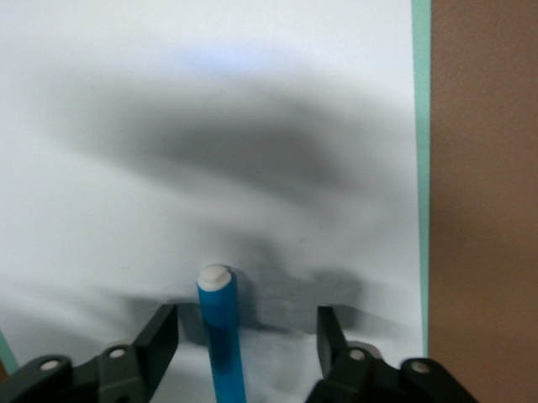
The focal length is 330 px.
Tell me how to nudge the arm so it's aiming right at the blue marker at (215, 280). Left: 14 millimeters; up: 27 millimeters
